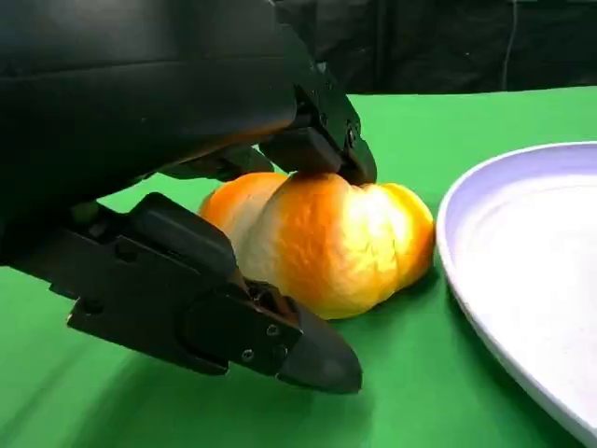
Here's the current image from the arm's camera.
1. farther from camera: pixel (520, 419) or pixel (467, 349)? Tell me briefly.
It would be pixel (467, 349).
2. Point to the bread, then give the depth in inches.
(321, 237), 5 inches
